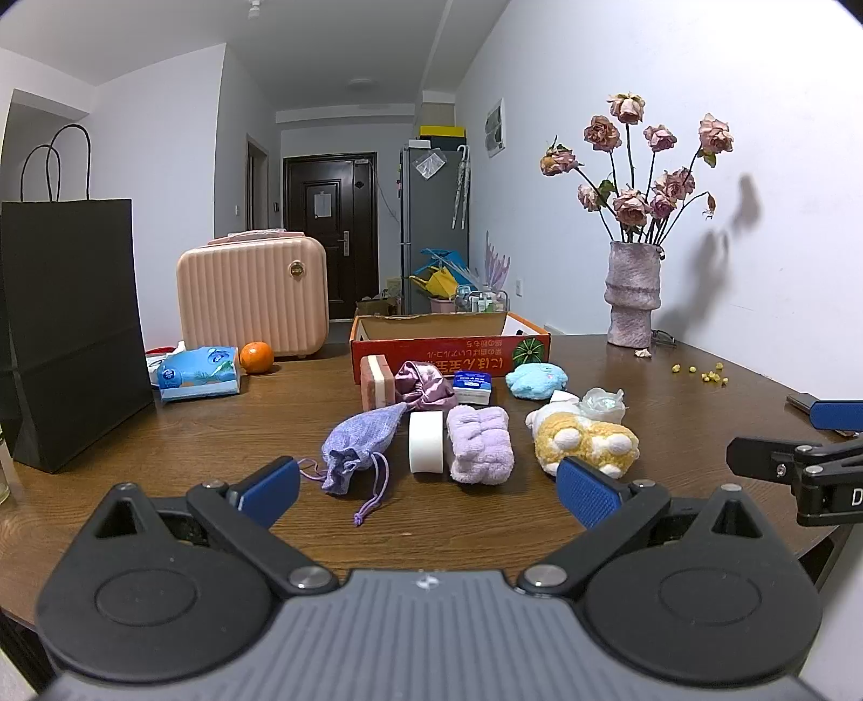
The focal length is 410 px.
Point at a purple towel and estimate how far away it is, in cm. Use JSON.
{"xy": [484, 458], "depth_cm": 34.2}
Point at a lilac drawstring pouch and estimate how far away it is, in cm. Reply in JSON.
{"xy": [355, 446], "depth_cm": 33.2}
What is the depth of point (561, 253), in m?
1.662
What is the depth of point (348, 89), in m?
3.591
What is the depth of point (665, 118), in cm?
83.2
